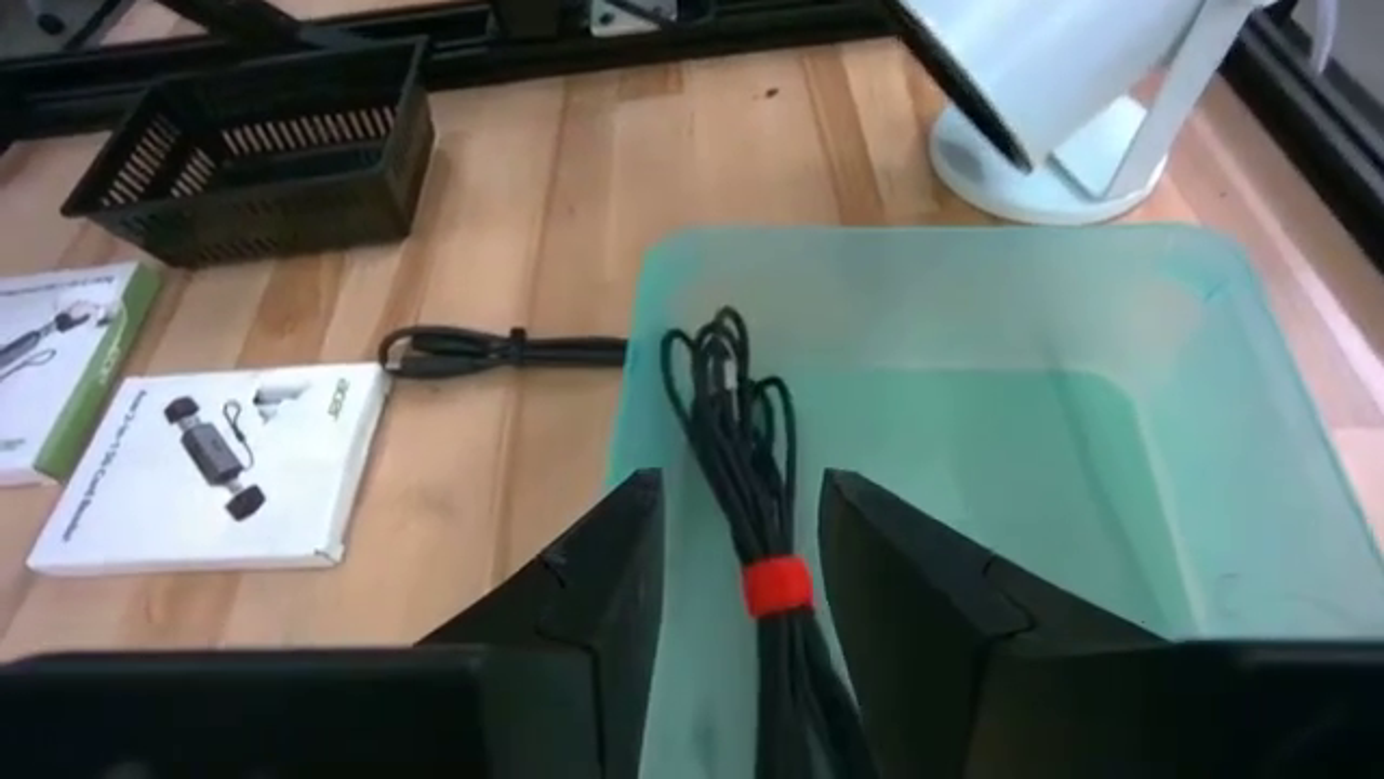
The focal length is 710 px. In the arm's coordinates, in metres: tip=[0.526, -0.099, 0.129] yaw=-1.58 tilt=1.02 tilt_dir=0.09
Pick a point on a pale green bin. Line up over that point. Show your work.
Pale green bin: pixel (1039, 433)
Spot straight below the gripper: (787, 695)
Error right in the picture: about 0.097 m
Error up in the picture: about 0.090 m
Picture right, in the arm's axes = (cos(yaw), sin(yaw)) = (cos(-1.58), sin(-1.58)) = (-0.009, -1.000)
Picture up, in the arm's axes = (-sin(yaw), cos(yaw)) = (1.000, -0.009)
Move = error right * picture right + error up * picture up = 0.097 * (-0.009, -1.000) + 0.090 * (1.000, -0.009) = (0.089, -0.098) m
Target = tip + move = (0.526, -0.099) + (0.089, -0.098) = (0.615, -0.197) m
Length of the move = sqrt(0.089^2 + (-0.098)^2) = 0.132 m
Lined up already (within 0.02 m)? 0.132 >= 0.02, so no
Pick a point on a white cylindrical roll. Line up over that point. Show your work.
White cylindrical roll: pixel (1082, 87)
Spot straight below the gripper: (787, 695)
Error right in the picture: about 0.120 m
Error up in the picture: about 0.183 m
Picture right, in the arm's axes = (cos(yaw), sin(yaw)) = (cos(-1.58), sin(-1.58)) = (-0.009, -1.000)
Picture up, in the arm's axes = (-sin(yaw), cos(yaw)) = (1.000, -0.009)
Move = error right * picture right + error up * picture up = 0.120 * (-0.009, -1.000) + 0.183 * (1.000, -0.009) = (0.182, -0.122) m
Target = tip + move = (0.526, -0.099) + (0.182, -0.122) = (0.708, -0.221) m
Length of the move = sqrt(0.182^2 + (-0.122)^2) = 0.219 m
Lined up already (within 0.02 m)? 0.219 >= 0.02, so no
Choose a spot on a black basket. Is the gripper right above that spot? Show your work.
Black basket: pixel (258, 141)
Spot straight below the gripper: (787, 695)
Error right in the picture: about -0.278 m
Error up in the picture: about 0.301 m
Picture right, in the arm's axes = (cos(yaw), sin(yaw)) = (cos(-1.58), sin(-1.58)) = (-0.009, -1.000)
Picture up, in the arm's axes = (-sin(yaw), cos(yaw)) = (1.000, -0.009)
Move = error right * picture right + error up * picture up = -0.278 * (-0.009, -1.000) + 0.301 * (1.000, -0.009) = (0.304, 0.275) m
Target = tip + move = (0.526, -0.099) + (0.304, 0.275) = (0.830, 0.176) m
Length of the move = sqrt(0.304^2 + 0.275^2) = 0.410 m
Lined up (within 0.02 m)? 0.410 >= 0.02, so no
